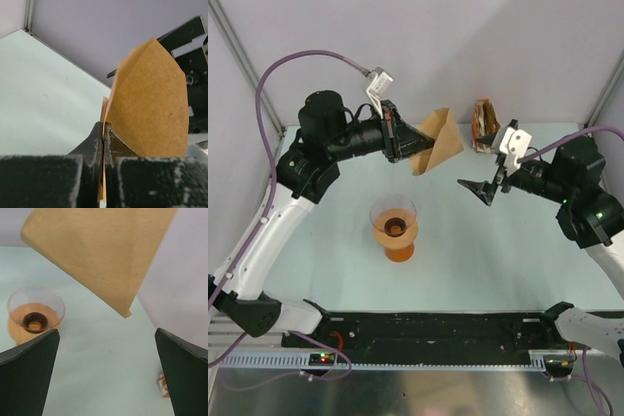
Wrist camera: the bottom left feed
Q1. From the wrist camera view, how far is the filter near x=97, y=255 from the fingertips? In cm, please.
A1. My estimate: 6.5 centimeters.

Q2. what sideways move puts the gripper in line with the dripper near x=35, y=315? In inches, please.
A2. 7.2 inches to the left, approximately.

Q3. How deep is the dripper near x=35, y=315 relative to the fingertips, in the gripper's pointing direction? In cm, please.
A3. 18.6 centimeters along the approach axis.

